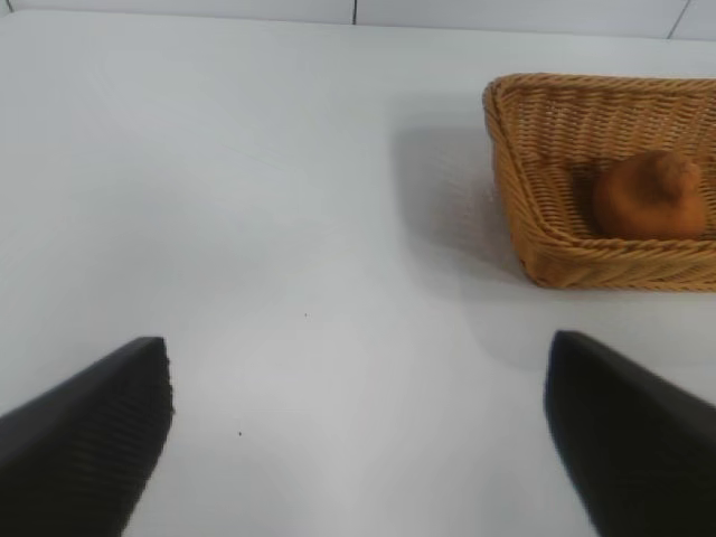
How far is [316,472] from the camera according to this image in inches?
14.07

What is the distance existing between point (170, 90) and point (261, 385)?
336 mm

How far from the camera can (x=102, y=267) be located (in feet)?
1.44

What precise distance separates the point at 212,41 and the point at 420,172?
0.29 meters

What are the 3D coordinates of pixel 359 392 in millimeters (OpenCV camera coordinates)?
(-4, 94, 393)

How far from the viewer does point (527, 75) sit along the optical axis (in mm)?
483

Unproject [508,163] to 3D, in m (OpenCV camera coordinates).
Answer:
(0.108, -0.068, 0.435)

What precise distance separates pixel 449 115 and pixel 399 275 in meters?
0.21

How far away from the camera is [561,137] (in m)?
0.52

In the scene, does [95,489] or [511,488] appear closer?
[95,489]

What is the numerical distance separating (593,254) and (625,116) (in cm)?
19.7

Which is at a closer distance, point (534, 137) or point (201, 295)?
point (201, 295)

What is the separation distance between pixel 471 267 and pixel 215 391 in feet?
0.71

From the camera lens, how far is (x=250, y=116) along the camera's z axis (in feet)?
1.84

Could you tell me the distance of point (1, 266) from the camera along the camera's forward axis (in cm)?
43.4

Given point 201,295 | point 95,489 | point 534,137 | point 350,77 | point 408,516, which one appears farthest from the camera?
point 350,77

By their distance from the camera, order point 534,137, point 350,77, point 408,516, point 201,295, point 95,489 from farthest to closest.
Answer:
point 350,77, point 534,137, point 201,295, point 408,516, point 95,489

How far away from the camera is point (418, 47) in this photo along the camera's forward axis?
2.154ft

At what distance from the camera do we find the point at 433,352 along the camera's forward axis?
0.41m

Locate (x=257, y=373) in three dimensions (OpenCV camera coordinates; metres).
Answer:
(-0.073, 0.081, 0.395)

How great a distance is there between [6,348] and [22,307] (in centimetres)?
3.3

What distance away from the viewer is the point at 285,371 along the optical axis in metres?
0.40

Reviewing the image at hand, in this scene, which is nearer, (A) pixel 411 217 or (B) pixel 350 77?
(A) pixel 411 217
